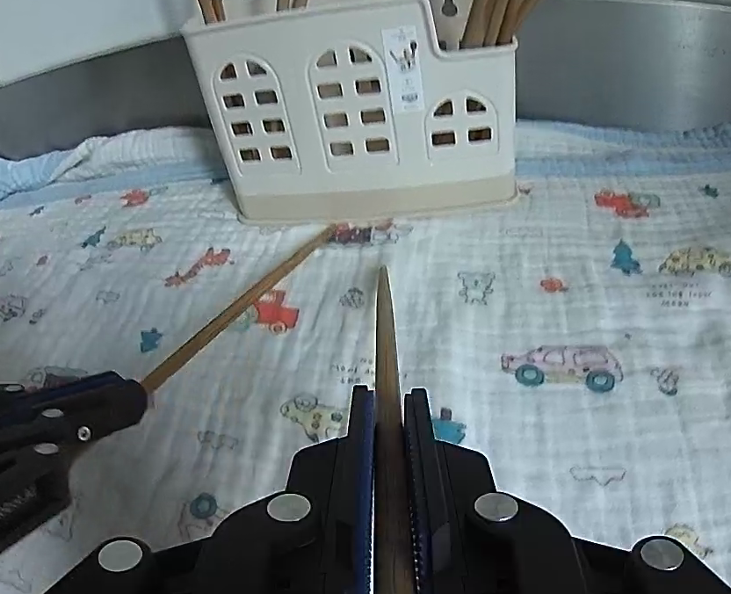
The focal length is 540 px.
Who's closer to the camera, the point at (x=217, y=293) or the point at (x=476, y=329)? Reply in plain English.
Comparing the point at (x=217, y=293) with the point at (x=476, y=329), the nearer to the camera is the point at (x=476, y=329).

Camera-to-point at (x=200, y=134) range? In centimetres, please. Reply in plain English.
Seen from the camera, the point at (x=200, y=134) lies at a depth of 45.0 cm.

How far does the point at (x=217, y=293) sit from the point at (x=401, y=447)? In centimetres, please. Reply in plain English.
Straight-line distance, the point at (x=401, y=447) to the point at (x=217, y=293): 22.3 cm.

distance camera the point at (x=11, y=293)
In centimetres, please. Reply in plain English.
As far as I can tell, the point at (x=11, y=293) is 35.0 cm from the camera.

